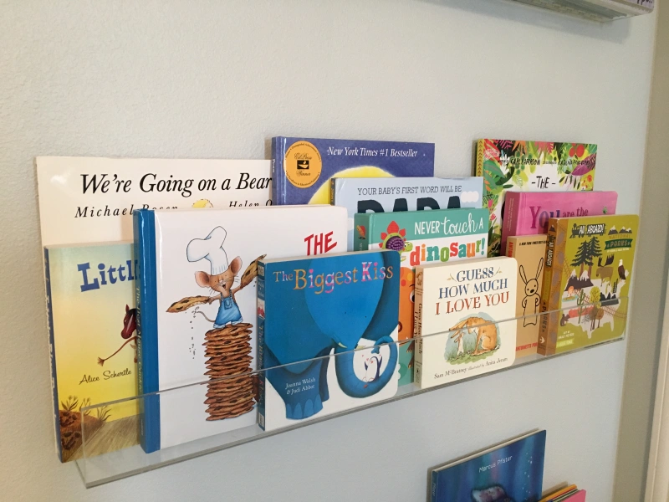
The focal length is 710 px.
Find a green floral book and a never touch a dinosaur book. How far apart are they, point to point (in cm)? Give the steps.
Green floral book: at (585, 281), depth ≈ 96.6 cm
Never touch a dinosaur book: at (421, 250), depth ≈ 83.7 cm
Offset across the image ≈ 24.3 cm
Depth offset = 96.6 - 83.7 = 12.9 cm
Total distance = √(offset across the image² + depth offset²) = √(24.3² + 12.9²) = 27.5 cm
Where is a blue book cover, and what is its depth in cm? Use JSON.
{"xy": [326, 334], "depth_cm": 75.4}
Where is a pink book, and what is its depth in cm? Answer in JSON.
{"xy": [548, 207], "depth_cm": 95.5}
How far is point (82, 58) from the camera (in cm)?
67.6
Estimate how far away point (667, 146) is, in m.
1.126
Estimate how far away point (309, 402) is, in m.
0.747
